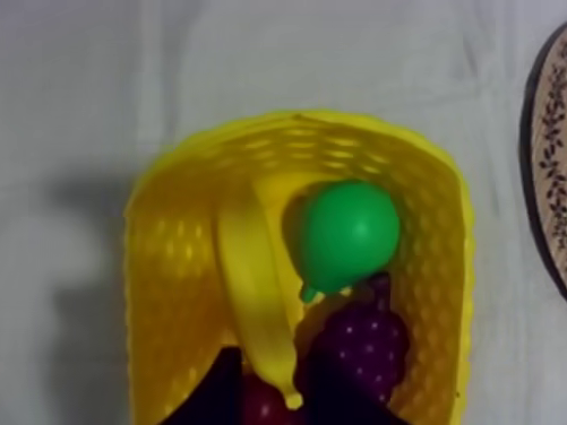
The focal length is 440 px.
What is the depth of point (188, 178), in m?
0.26
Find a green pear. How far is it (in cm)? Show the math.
Pixel: (348, 232)
Endpoints: (297, 245), (400, 228)
Size in pixels = √((400 − 297)² + (245 − 228)²) = 104 px
True size ≈ 7.0 cm
Distance from the camera = focal length × true size ÷ size in pixels = 440 × 7.0 ÷ 104 = 29.6 cm
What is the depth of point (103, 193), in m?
0.36
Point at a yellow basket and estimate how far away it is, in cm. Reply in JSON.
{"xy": [156, 283], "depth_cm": 25.6}
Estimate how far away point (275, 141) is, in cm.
25.7
